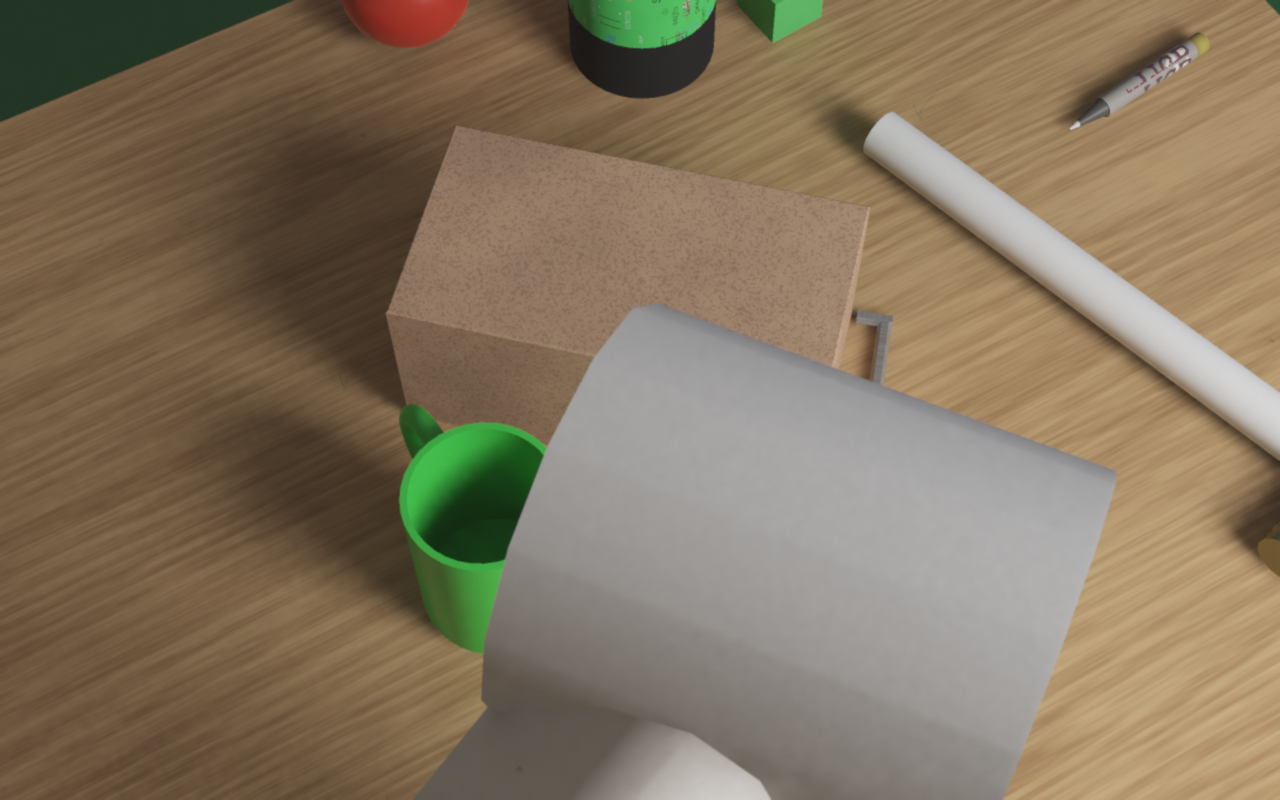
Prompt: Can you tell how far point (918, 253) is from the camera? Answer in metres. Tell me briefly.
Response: 0.932 m or so.

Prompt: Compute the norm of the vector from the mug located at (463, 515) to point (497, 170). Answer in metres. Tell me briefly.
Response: It comes to 0.154 m.

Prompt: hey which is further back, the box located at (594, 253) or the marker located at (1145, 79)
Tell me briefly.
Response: The marker is more distant.

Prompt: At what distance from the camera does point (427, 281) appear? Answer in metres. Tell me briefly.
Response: 0.816 m, roughly.

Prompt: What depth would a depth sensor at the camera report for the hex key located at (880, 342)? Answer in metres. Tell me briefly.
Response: Roughly 0.900 m from the viewpoint.

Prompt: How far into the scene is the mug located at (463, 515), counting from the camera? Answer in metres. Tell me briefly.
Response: 0.845 m, roughly.

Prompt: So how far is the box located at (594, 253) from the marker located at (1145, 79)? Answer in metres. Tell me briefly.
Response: approx 0.331 m

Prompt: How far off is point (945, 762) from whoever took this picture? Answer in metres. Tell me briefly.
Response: Roughly 0.308 m from the viewpoint.

